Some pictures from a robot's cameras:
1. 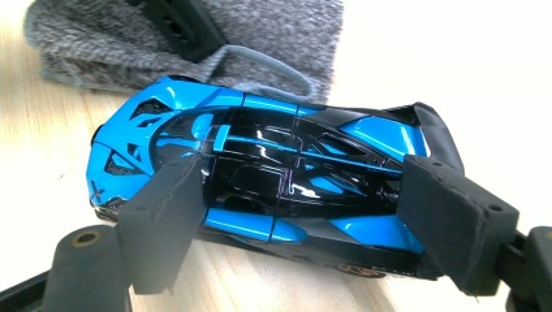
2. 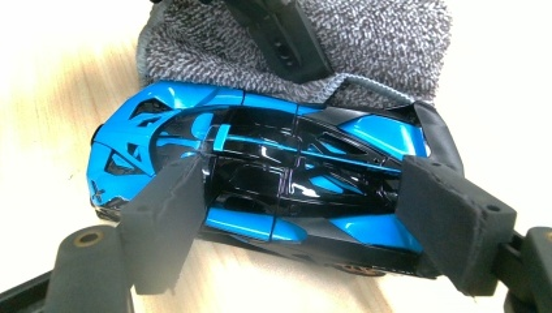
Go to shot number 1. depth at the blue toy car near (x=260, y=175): 101 mm
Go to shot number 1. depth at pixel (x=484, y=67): 175 mm
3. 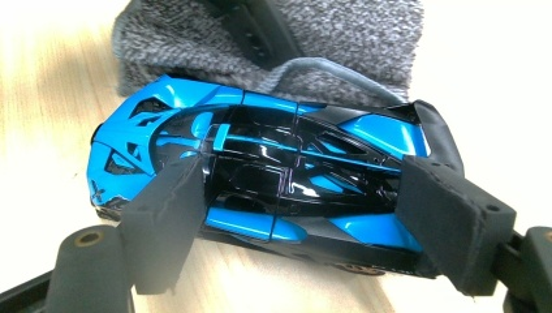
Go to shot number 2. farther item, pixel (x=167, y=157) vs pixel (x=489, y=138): pixel (x=489, y=138)
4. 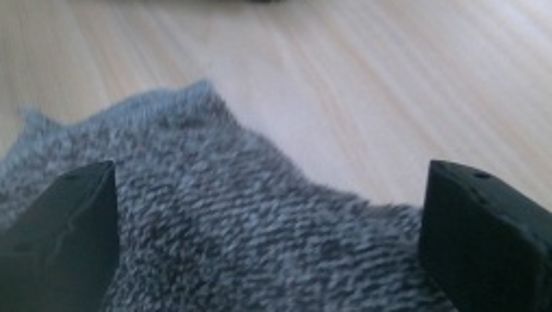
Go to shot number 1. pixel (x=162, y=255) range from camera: 66 mm
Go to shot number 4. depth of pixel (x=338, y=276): 92 mm
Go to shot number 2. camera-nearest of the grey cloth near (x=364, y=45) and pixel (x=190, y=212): pixel (x=190, y=212)
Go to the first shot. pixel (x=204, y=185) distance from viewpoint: 96 mm
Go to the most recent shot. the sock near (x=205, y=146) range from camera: 120 mm
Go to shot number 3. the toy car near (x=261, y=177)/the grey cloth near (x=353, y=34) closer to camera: the toy car
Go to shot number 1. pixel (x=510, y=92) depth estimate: 166 mm
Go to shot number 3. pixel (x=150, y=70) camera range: 136 mm
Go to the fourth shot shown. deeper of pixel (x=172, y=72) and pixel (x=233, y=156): pixel (x=172, y=72)
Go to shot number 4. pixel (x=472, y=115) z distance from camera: 188 mm
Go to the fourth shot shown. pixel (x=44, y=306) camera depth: 61 mm
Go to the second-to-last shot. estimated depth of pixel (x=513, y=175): 140 mm
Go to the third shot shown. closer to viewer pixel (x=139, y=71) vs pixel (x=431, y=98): pixel (x=139, y=71)
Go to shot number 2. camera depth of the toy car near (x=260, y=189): 100 mm
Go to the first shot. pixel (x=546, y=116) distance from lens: 158 mm
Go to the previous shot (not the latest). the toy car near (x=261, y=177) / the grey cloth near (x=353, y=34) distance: 78 mm
